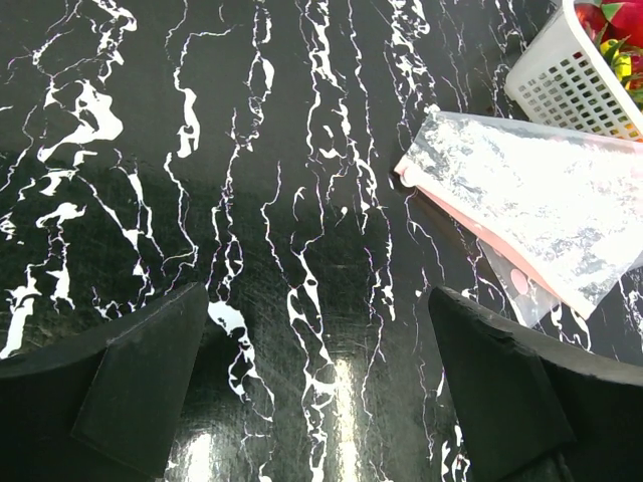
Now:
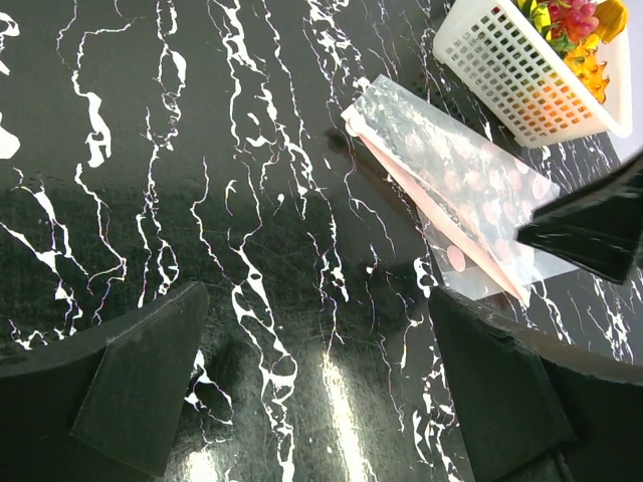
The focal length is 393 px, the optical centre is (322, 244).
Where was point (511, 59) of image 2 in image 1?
[586, 105]
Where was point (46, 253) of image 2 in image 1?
[131, 231]
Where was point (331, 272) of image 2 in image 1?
[381, 290]
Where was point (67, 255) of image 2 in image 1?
[148, 235]
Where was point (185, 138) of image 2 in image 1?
[264, 141]
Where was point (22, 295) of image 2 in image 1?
[106, 266]
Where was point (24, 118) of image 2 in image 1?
[129, 105]
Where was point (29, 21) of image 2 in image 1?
[146, 19]
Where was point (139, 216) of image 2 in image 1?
[214, 208]
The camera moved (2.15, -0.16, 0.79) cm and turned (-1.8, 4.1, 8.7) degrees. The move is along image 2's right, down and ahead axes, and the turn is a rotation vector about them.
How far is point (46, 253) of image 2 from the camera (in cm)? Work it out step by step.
Same point in image 1: (131, 231)
Lens distortion: small
Without the rotation = (131, 231) rotated by (1.8, -4.1, -8.7) degrees = (94, 250)
Shift in x = 94 - 46 = 48 px
Pixels from centre = 94 - 322 = -228 px
Depth = (focal length * move right - pixels from centre * move ahead) / shift = (393 * 2.15 - (-228) * 0.79) / 48 = (844.95 - (-180.12)) / 48 = 1025.07 / 48 = 21.4 cm
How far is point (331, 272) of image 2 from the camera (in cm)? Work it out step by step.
Same point in image 1: (381, 290)
Lens distortion: small
Without the rotation = (381, 290) rotated by (1.8, -4.1, -8.7) degrees = (358, 270)
Shift in x = 358 - 331 = 27 px
Pixels from centre = 358 - 322 = 36 px
Depth = (focal length * move right - pixels from centre * move ahead) / shift = (393 * 2.15 - 36 * 0.79) / 27 = (844.95 - 28.44) / 27 = 816.51 / 27 = 30.2 cm
